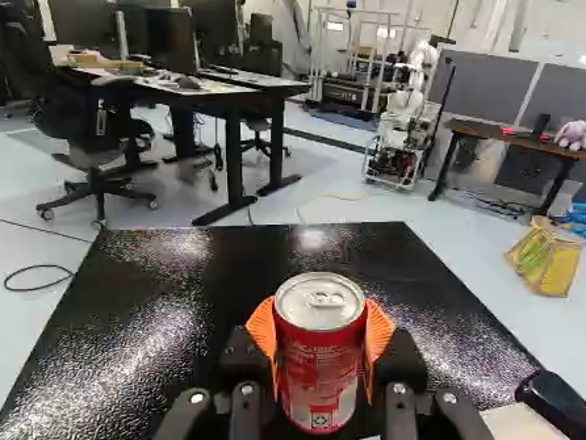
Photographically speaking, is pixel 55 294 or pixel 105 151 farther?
pixel 105 151

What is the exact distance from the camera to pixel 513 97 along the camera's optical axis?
2.77m

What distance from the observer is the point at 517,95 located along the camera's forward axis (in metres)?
2.75

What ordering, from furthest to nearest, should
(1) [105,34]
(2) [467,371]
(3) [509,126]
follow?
(3) [509,126] → (1) [105,34] → (2) [467,371]

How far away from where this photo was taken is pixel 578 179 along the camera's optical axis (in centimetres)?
267.2

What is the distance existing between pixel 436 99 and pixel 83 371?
11.374 ft

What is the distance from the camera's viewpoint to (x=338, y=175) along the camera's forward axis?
3.20 m

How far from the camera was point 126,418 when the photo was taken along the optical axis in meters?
0.23

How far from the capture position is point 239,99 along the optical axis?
1.85 m

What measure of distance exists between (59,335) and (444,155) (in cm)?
325.4

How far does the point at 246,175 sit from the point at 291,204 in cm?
63.0

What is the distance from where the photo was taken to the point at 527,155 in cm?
272.2

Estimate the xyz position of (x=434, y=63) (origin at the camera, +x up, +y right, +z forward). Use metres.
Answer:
(1.323, 1.213, 2.783)

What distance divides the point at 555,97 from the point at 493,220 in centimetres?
115.3

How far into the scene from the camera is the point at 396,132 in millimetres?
2907

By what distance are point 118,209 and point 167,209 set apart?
29.2cm

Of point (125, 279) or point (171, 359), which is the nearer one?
point (171, 359)

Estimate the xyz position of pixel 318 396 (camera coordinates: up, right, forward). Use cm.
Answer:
(-10.7, 1.5, 17.8)

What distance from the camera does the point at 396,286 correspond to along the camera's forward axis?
15.12 inches

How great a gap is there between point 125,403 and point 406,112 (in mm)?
2992

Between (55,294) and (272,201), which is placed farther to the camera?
(272,201)

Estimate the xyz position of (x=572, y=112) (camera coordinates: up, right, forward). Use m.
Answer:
(0.916, 2.363, 2.575)

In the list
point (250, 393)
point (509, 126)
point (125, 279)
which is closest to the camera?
point (250, 393)
